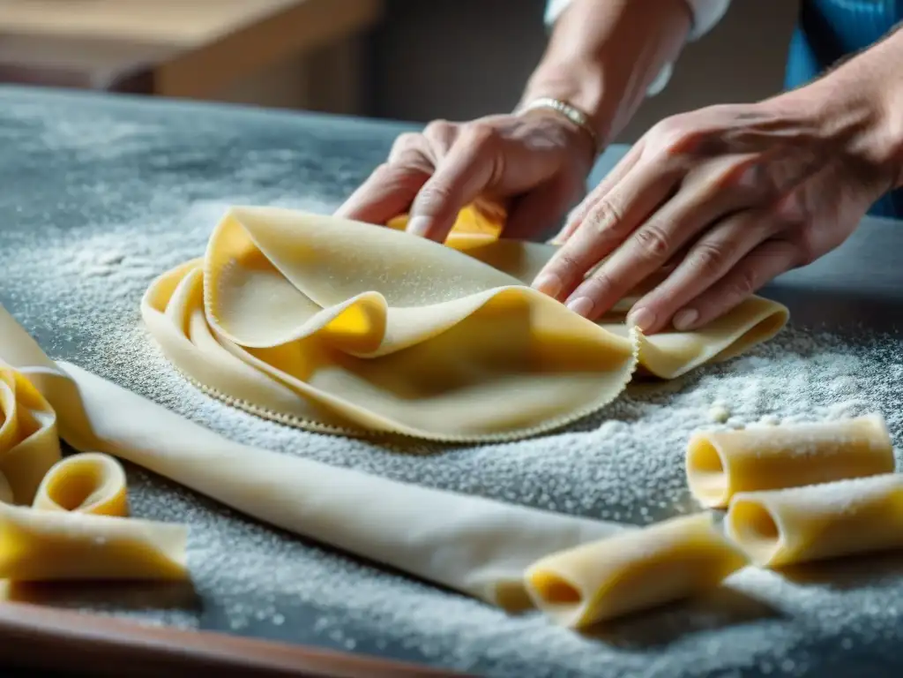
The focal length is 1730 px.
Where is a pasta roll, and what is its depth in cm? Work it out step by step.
Position in the image: (633, 570)
Edges: (530, 596), (732, 545)
Apparent size = sqrt((732 - 530)**2 + (596 - 545)**2) = 208 px
Actual size ~ 8.5 cm
Depth = focal length * actual size / apparent size = 1730 * 8.5 / 208 = 70.7 cm
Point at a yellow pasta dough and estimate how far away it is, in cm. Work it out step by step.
Position in the image: (404, 329)
Edges: (142, 306), (779, 329)
Apparent size = sqrt((779 - 142)**2 + (329 - 306)**2) = 637 px
Actual size ~ 31.8 cm
Depth = focal length * actual size / apparent size = 1730 * 31.8 / 637 = 86.4 cm
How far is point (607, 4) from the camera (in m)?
1.165
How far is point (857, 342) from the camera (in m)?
0.927
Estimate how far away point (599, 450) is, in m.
0.810
